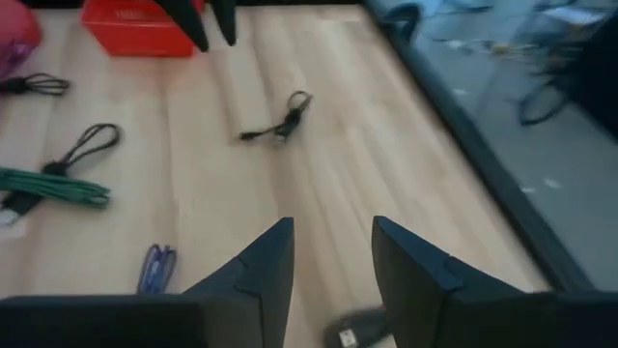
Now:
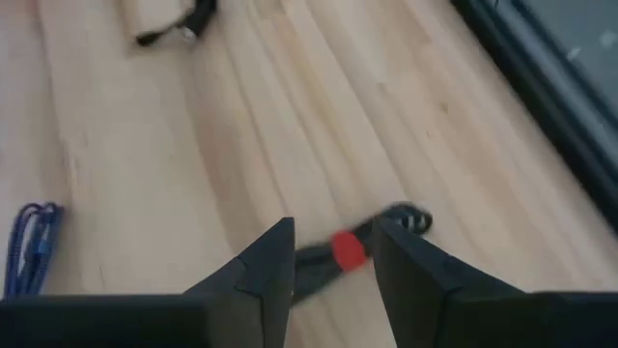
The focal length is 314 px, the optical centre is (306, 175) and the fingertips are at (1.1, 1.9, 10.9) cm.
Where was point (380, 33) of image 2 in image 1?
[413, 164]
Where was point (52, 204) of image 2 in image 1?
[168, 247]
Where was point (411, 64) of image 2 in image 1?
[434, 189]
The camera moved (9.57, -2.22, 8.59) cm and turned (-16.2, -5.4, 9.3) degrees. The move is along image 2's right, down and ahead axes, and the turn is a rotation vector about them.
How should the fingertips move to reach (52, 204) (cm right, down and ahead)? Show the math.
Same point in image 1: (168, 247)
Lens distortion: small
With the camera's turn undone = (168, 247) rotated by (16.2, 5.4, -9.3) degrees = (211, 174)
Shift in x = 211 - 52 = 159 px
Pixels from centre = 211 - 306 = -95 px
Depth = (focal length × move right - pixels from centre × move ahead) / shift = (314 × 9.57 - (-95) × 8.59) / 159 = (3004.98 - (-816.05)) / 159 = 3821.03 / 159 = 24.0 cm
Right of the camera ≈ -19.6 cm
Down from the camera ≈ 2.2 cm
From the fingertips = (right, down, depth) - fingertips = (-19.6, 2.2, 24.0) - (1.1, 1.9, 10.9) = (-20.7, 0.3, 13.1) cm
Between the fingers? no
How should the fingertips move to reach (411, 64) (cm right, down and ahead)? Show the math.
Same point in image 1: (434, 189)
Lens distortion: small
With the camera's turn undone = (434, 189) rotated by (16.2, 5.4, -9.3) degrees = (469, 72)
Shift in x = 469 - 411 = 58 px
Pixels from centre = 469 - 306 = 163 px
Depth = (focal length × move right - pixels from centre × move ahead) / shift = (314 × 9.57 - 163 × 8.59) / 58 = (3004.98 - 1400.17) / 58 = 1604.81 / 58 = 27.7 cm
Right of the camera ≈ 9.4 cm
Down from the camera ≈ -9.9 cm
From the fingertips = (right, down, depth) - fingertips = (9.4, -9.9, 27.7) - (1.1, 1.9, 10.9) = (8.3, -11.8, 16.8) cm
Between the fingers? no
